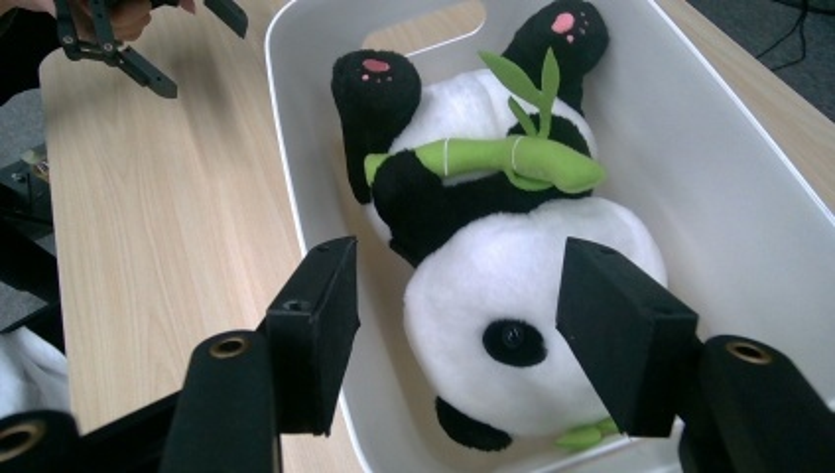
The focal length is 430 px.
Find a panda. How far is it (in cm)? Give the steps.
Position in the image: (503, 371)
Endpoints: (513, 216), (568, 428)
Size in pixels = sqrt((568 - 513)^2 + (428 - 216)^2) = 219 px
Actual size ≈ 9.8 cm
Depth = focal length * actual size / size in pixels = 430 * 9.8 / 219 = 19.2 cm
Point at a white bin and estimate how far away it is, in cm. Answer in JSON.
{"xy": [704, 174], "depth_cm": 19.8}
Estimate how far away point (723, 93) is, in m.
0.171
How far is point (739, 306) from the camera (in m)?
0.203
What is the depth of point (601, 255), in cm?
9.2
